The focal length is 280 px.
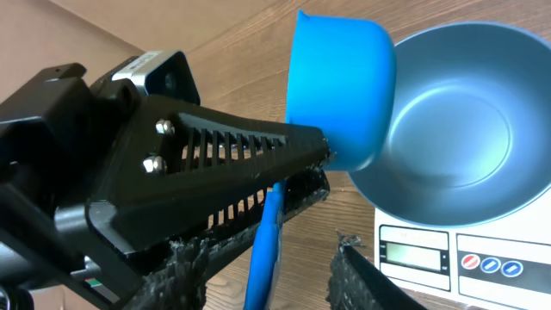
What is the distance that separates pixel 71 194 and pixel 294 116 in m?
0.083

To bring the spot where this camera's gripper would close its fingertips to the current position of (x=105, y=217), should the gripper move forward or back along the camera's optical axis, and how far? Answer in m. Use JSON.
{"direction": "back", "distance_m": 0.022}

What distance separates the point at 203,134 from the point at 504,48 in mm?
243

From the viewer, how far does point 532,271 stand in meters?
0.226

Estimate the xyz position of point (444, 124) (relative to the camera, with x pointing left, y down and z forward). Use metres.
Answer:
(-0.169, -0.029, 0.273)

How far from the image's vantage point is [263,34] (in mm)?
568

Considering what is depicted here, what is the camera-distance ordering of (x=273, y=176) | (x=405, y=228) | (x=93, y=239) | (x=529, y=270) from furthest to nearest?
1. (x=405, y=228)
2. (x=529, y=270)
3. (x=273, y=176)
4. (x=93, y=239)

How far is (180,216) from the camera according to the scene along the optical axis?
0.083m

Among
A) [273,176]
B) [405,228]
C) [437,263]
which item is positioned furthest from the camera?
[405,228]

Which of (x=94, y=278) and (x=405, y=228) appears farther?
(x=405, y=228)

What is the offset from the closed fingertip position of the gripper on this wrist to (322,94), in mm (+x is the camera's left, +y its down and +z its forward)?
(-21, -59, 21)

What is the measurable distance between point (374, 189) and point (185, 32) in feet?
2.059

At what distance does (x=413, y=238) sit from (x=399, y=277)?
0.149 ft

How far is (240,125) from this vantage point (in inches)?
4.44

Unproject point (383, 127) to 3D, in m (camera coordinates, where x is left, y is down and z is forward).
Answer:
(-0.048, -0.011, 0.121)

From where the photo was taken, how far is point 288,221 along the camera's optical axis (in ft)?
1.370

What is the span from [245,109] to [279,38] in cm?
15.0

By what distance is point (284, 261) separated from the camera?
40.9 centimetres

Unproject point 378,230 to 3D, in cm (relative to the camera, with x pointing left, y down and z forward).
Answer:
(-11.8, 8.6, 31.2)

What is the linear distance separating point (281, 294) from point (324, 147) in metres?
0.358

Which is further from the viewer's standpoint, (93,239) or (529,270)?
(529,270)

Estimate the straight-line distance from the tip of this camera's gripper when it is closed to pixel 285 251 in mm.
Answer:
335

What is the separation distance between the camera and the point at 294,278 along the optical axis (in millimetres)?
391

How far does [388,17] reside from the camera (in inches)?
15.20

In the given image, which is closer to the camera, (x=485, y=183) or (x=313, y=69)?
(x=313, y=69)

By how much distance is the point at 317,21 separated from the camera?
12.8 cm

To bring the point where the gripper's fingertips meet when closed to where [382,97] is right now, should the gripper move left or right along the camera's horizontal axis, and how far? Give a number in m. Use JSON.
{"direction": "right", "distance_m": 0.045}
